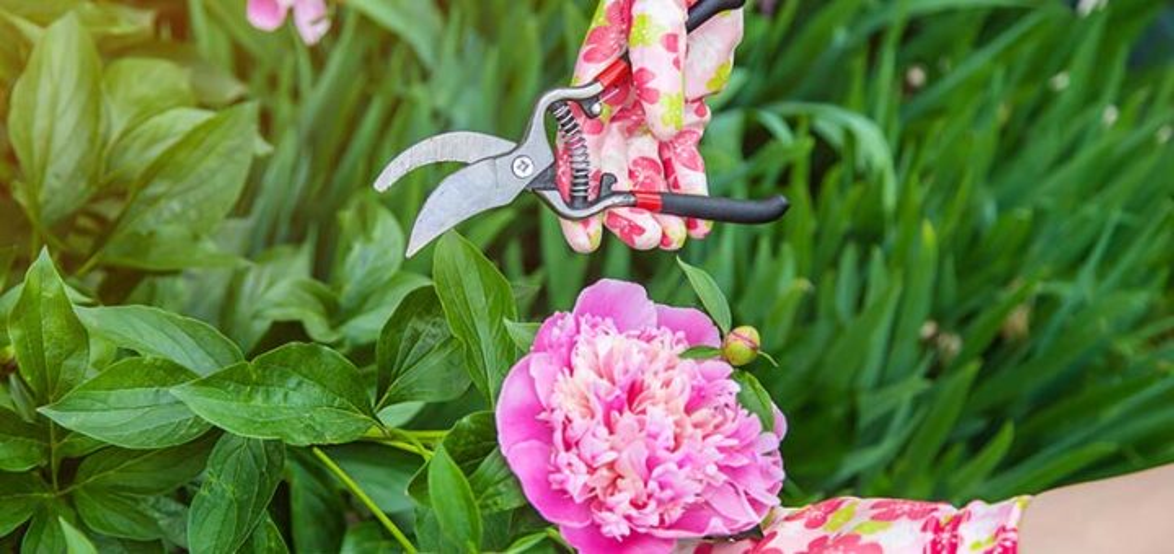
What's the z-distance of the black shear handle seen at (714, 207) from the camera? Answer: 1.27 m
Estimate how far from the lens the green peony leaf seen at (57, 121) is. Answer: 1.51 m
Would you mind estimating how wide the green peony leaf seen at (57, 121) is? Answer: 0.05 m
Hey, how wide's the ruffled flower center seen at (643, 427)? Answer: 0.10 m
